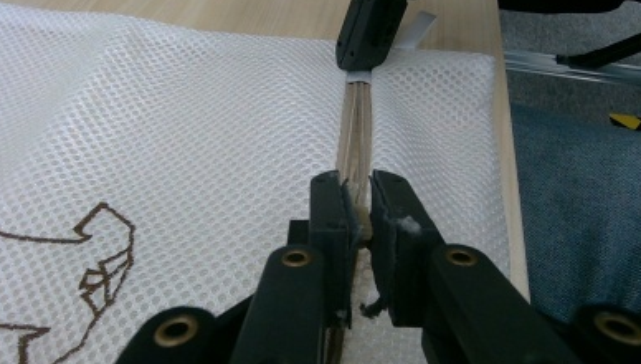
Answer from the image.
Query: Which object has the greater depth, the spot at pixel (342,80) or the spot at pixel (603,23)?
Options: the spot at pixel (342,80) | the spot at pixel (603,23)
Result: the spot at pixel (603,23)
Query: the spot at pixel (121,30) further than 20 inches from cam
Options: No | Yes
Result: No
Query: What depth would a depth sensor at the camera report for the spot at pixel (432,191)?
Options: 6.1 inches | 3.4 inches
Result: 6.1 inches
